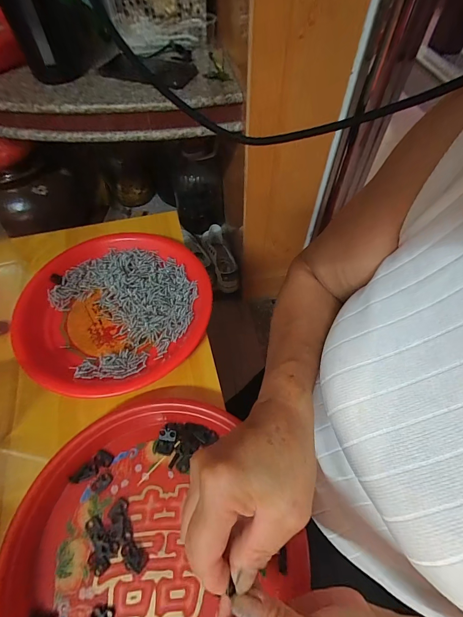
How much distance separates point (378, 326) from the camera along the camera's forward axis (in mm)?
203

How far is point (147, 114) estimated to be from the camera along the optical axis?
0.51 meters

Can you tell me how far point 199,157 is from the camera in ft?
2.85

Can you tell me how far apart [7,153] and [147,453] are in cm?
82.2

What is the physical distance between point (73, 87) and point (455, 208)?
61.9 cm

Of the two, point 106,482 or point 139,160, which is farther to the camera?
point 139,160

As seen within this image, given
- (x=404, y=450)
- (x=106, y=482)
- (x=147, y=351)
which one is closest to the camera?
(x=404, y=450)

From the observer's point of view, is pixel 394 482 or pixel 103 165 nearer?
pixel 394 482

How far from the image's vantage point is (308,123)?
2.108ft

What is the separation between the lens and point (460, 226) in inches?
6.58

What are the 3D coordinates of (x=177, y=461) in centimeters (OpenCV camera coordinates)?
(-5.2, 14.7, 29.1)

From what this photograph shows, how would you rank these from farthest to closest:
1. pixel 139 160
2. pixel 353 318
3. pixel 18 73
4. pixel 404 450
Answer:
pixel 139 160, pixel 18 73, pixel 353 318, pixel 404 450

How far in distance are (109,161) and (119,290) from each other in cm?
82.2

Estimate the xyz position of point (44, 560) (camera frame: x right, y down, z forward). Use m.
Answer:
(-0.157, 0.212, 0.254)

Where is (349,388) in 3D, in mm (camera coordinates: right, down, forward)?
(82, 56, 211)

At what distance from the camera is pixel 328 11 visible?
0.43 meters

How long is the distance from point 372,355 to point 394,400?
30 millimetres

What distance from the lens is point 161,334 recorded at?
364 millimetres

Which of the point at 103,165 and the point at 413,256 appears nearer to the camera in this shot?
the point at 413,256

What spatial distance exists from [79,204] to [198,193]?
412 mm

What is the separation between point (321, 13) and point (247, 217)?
35.9cm

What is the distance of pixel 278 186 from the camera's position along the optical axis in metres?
0.65

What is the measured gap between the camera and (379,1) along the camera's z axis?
43.2cm
